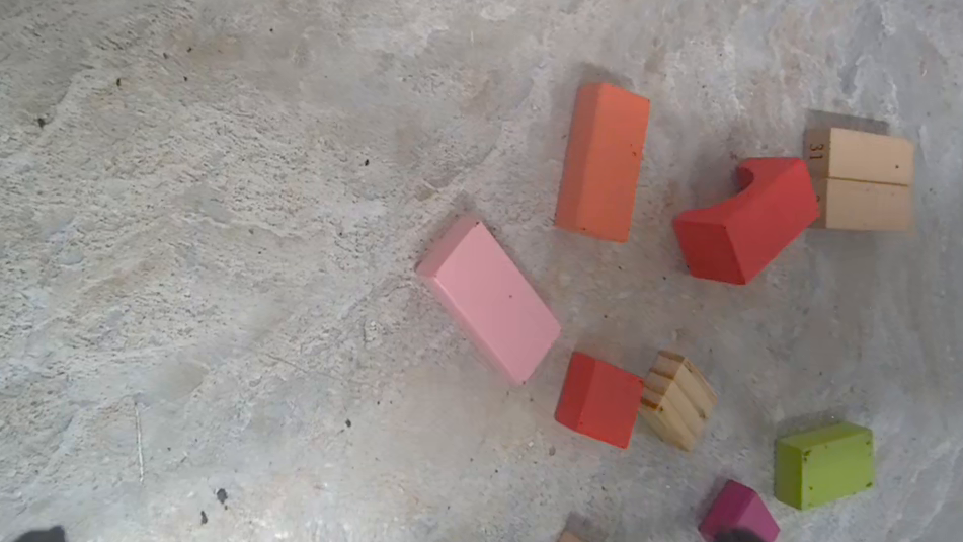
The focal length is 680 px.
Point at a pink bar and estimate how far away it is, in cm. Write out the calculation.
Position in the image: (505, 319)
Opposite edges: (441, 236), (539, 361)
Size in the image = sqrt((539 - 441)^2 + (361 - 236)^2) = 159 px
Real size ≈ 6.4 cm
Distance = focal length * real size / size in the image = 680 * 6.4 / 159 = 27.4 cm
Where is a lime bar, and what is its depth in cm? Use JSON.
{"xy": [822, 467], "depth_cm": 35.2}
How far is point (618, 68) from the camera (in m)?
0.31
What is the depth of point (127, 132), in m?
0.22
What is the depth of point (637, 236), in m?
0.32
